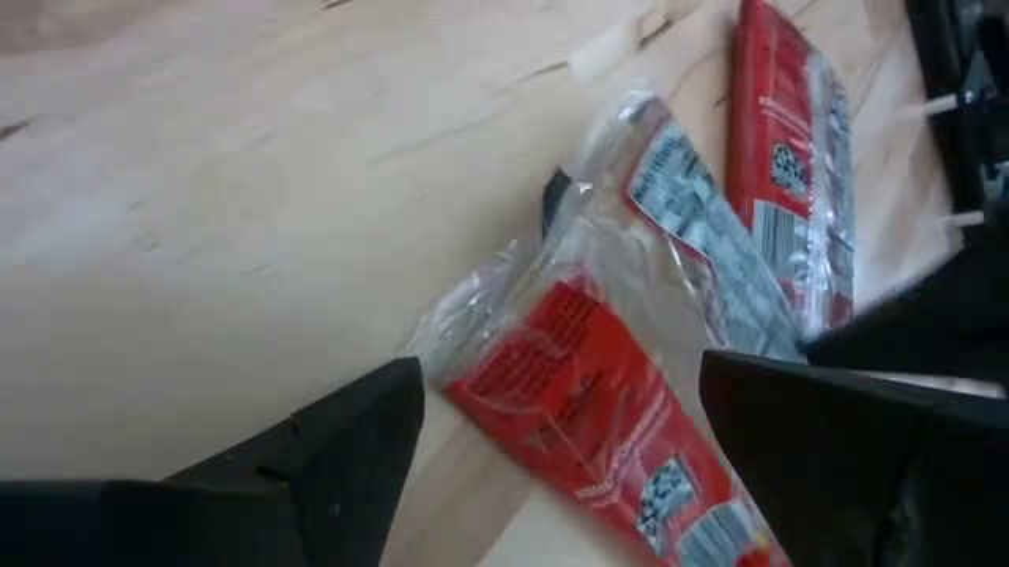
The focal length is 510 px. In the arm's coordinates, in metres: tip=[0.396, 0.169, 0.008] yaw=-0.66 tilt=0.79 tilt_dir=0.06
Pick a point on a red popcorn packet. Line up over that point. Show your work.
Red popcorn packet: at (790, 196)
Where the gripper would land: (553, 377)
Error right in the picture ~ 0.107 m
Error up in the picture ~ 0.061 m
Picture right, in the arm's axes = (cos(yaw), sin(yaw)) = (cos(-0.66), sin(-0.66)) = (0.790, -0.613)
Picture up, in the arm's axes = (-sin(yaw), cos(yaw)) = (0.613, 0.790)
Move = error right * picture right + error up * picture up = 0.107 * (0.790, -0.613) + 0.061 * (0.613, 0.790) = (0.122, -0.017) m
Target = tip + move = (0.396, 0.169) + (0.122, -0.017) = (0.518, 0.152) m
Length of the move = sqrt(0.122**2 + (-0.017)**2) = 0.123 m
Lined up already (within 0.02 m)? 0.123 >= 0.02, so no
